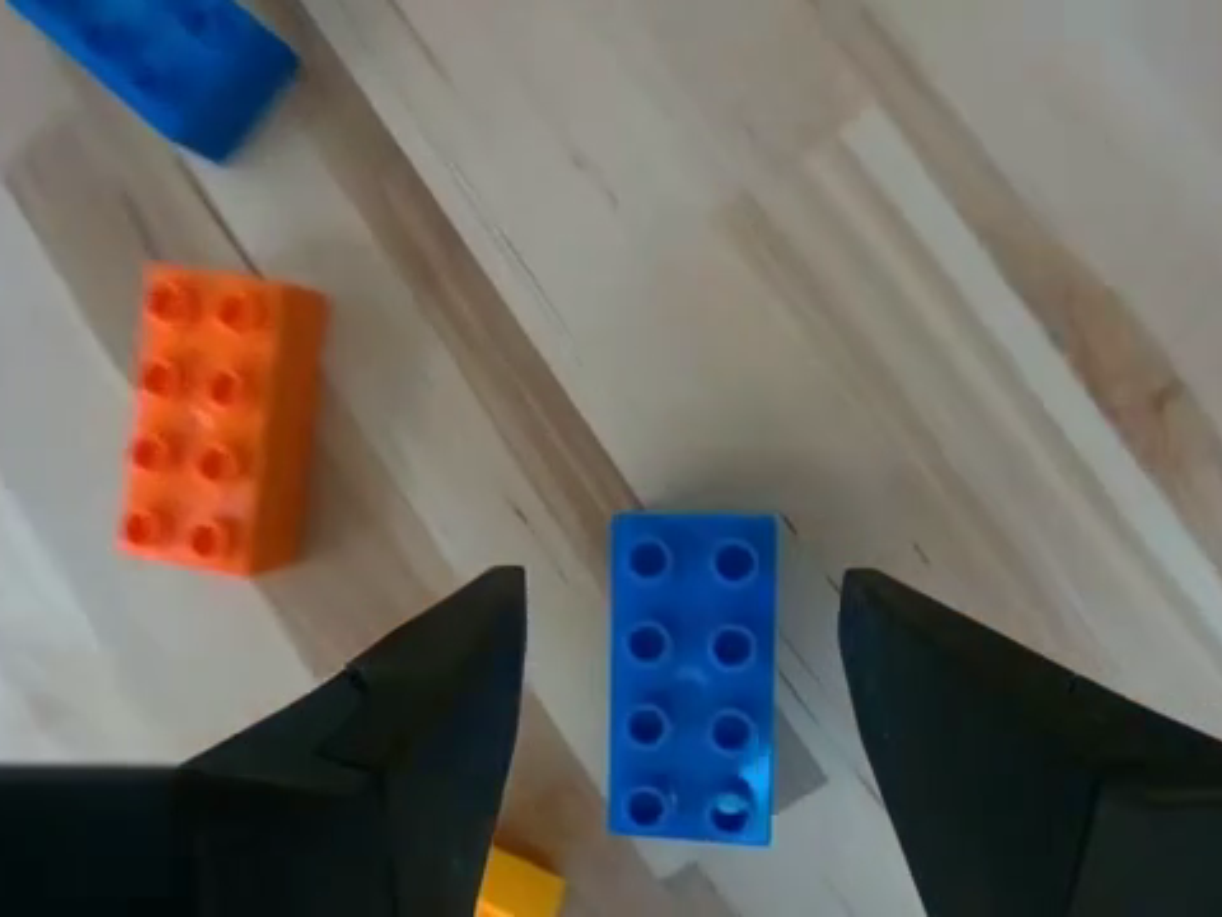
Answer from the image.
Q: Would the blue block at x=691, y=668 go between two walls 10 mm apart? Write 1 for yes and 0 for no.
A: 0
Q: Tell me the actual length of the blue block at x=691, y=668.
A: 61 mm.
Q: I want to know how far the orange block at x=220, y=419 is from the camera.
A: 169 mm.
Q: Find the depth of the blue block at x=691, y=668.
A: 153 mm.
